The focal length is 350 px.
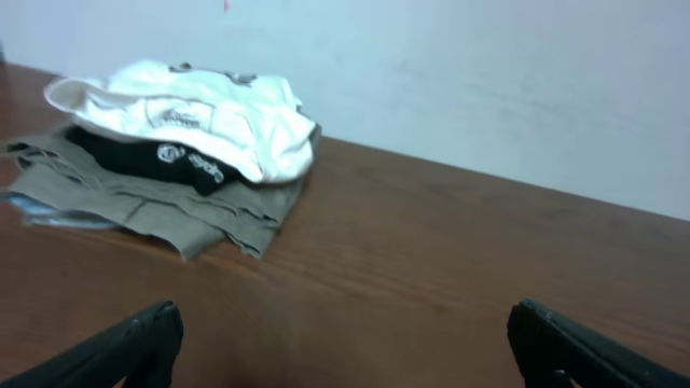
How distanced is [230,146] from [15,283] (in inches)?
7.64

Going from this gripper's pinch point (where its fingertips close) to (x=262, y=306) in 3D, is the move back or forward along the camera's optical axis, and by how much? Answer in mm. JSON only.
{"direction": "forward", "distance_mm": 197}

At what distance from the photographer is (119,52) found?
22.21 inches

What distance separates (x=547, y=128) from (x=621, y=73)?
0.129 m

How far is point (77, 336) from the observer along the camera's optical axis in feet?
0.775

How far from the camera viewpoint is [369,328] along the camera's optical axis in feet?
0.979

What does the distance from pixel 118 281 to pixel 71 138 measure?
15.2 centimetres

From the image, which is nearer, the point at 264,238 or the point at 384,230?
the point at 264,238

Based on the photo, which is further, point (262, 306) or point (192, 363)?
point (262, 306)

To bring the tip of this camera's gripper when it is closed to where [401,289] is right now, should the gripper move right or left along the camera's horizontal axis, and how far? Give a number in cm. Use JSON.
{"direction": "right", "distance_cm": 5.4}

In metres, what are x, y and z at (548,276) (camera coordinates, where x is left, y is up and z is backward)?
(-0.244, -0.100, -0.424)

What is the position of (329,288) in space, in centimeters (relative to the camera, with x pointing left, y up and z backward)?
(1.8, -8.7, -32.7)

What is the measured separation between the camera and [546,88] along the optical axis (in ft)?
1.847

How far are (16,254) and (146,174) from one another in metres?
0.113

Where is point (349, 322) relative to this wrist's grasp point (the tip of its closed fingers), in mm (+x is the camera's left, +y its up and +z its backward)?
(-2, -76, -204)

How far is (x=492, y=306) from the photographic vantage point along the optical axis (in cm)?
35.5

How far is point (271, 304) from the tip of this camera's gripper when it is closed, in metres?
0.220

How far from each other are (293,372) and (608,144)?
647 millimetres

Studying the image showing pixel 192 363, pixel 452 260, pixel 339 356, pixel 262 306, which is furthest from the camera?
pixel 452 260

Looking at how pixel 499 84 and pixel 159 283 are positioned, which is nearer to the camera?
pixel 159 283

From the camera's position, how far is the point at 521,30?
0.521 m

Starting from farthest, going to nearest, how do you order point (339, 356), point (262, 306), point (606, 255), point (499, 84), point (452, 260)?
1. point (499, 84)
2. point (606, 255)
3. point (452, 260)
4. point (262, 306)
5. point (339, 356)

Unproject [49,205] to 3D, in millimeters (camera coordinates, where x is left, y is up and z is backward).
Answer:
(249, -9, -288)

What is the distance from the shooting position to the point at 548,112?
0.583 m

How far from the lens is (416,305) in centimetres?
33.4

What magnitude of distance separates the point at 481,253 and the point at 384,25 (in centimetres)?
35.9

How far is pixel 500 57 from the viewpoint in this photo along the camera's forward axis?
1.777 feet
